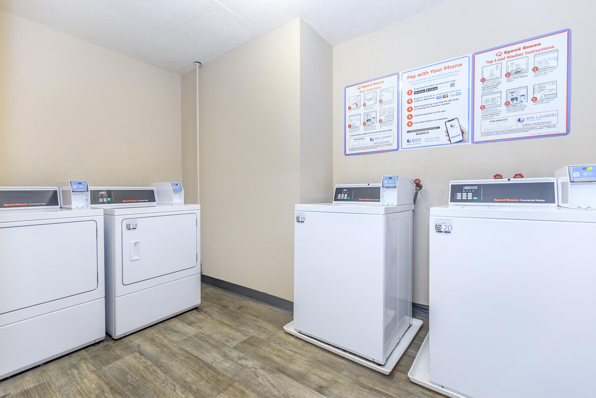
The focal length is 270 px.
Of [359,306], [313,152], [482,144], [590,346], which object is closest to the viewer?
[590,346]

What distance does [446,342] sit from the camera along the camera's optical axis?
1293mm

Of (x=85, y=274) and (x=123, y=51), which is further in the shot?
(x=123, y=51)

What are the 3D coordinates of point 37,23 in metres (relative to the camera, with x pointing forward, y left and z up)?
(2.19, 2.10, 1.42)

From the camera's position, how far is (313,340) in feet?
5.85

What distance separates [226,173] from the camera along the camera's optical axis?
106 inches

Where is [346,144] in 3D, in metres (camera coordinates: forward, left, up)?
(2.48, -0.44, 0.49)

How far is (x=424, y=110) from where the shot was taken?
6.82 ft

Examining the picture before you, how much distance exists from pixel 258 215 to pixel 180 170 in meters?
1.39

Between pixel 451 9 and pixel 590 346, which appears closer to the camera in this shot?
pixel 590 346

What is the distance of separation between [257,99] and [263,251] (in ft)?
4.49

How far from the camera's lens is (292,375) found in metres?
1.48

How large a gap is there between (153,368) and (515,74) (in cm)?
286

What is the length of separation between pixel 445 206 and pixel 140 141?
288 cm

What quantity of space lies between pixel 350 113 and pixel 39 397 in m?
2.69

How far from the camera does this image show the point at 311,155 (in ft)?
7.46

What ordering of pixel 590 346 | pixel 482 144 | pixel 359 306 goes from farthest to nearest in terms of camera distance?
pixel 482 144, pixel 359 306, pixel 590 346

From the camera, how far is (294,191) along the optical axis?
2189 mm

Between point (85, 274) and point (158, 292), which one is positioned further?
point (158, 292)

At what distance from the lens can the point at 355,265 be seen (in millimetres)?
1598

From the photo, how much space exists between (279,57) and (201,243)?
203 cm

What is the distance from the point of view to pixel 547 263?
1.10 meters

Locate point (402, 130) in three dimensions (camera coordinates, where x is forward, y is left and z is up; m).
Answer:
(2.18, -0.84, 0.55)
